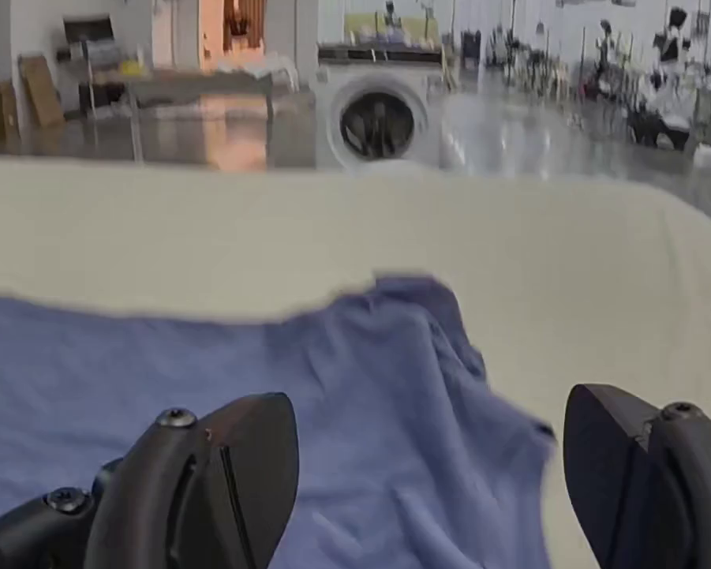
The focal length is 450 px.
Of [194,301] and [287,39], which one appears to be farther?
[287,39]

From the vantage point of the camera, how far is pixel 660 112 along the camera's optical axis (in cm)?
368.3

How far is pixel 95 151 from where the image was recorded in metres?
3.50

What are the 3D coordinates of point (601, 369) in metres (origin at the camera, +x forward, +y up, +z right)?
(0.400, -0.094, 0.239)

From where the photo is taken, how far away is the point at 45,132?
14.030 ft

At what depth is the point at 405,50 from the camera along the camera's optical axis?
1776mm

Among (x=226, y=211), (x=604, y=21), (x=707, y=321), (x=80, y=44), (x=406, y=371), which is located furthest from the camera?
(x=604, y=21)

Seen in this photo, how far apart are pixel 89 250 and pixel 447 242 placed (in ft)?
1.81

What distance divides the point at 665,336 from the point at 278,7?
22.694 feet

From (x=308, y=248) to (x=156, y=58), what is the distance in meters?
6.62

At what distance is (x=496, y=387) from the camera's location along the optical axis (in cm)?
39.6

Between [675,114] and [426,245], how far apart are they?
4791 millimetres

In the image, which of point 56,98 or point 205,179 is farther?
point 56,98

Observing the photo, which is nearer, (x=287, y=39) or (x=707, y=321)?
(x=707, y=321)

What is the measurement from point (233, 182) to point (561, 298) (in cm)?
68.1

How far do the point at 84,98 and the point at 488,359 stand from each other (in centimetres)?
635.4

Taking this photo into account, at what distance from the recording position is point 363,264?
1.982 ft

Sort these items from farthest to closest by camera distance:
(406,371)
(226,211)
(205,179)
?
(205,179), (226,211), (406,371)

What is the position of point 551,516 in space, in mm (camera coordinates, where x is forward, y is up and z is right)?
(277, -172, 129)

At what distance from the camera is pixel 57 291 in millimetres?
528

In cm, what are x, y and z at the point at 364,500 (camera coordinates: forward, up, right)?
(29.9, -15.3, 0.1)

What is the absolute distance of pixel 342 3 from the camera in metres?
6.79

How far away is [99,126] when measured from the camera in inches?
176.59
